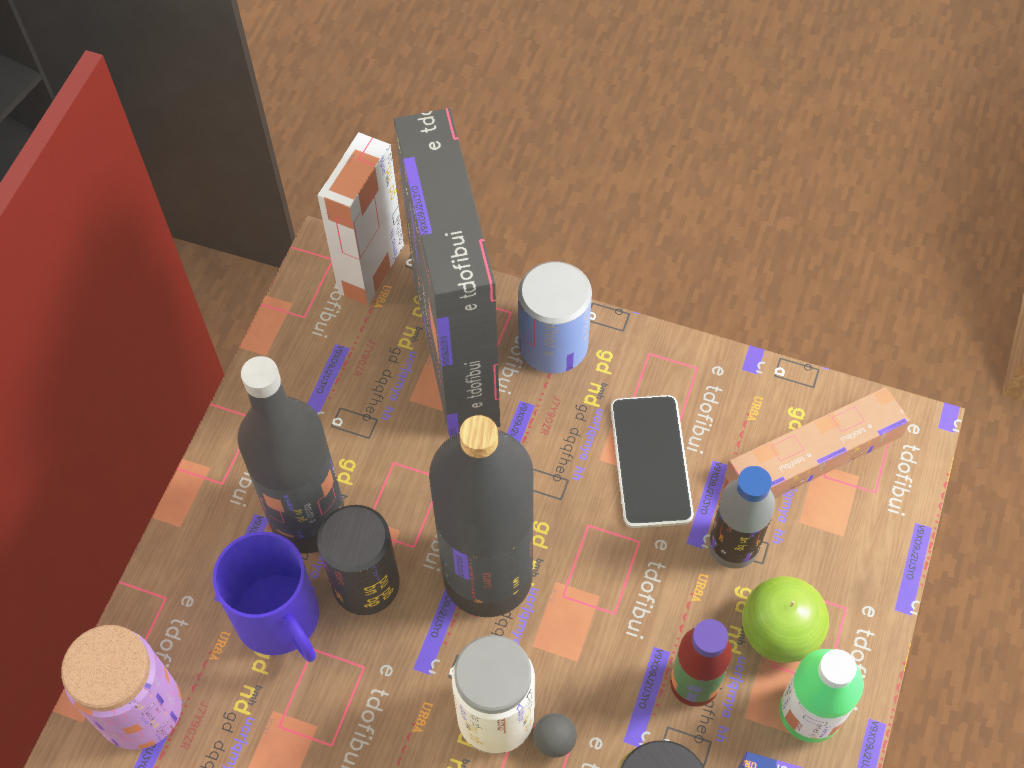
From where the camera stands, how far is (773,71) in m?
2.896

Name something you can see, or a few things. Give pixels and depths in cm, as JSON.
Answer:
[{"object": "can", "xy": [359, 559], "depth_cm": 129.2}]

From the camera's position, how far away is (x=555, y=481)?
1461 millimetres

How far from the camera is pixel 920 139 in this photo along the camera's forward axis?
110.67 inches

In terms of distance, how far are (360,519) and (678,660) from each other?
1.027 ft

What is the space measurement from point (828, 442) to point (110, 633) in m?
0.708

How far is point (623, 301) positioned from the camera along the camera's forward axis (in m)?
2.640

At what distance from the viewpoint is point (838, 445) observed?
1436 millimetres

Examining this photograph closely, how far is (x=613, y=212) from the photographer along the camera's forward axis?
2735 millimetres

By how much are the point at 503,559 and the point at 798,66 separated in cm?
190.7

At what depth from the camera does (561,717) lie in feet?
4.300

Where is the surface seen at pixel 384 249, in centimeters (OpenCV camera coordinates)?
(-13.7, -14.4, 154.4)

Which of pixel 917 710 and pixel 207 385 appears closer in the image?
pixel 207 385

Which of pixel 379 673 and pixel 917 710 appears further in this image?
pixel 917 710

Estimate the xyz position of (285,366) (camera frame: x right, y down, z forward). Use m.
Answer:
(-0.240, -0.019, 1.528)

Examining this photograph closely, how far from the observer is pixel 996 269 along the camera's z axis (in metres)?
2.666

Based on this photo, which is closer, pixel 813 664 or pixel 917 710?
pixel 813 664

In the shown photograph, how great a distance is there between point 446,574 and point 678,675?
23.3 cm
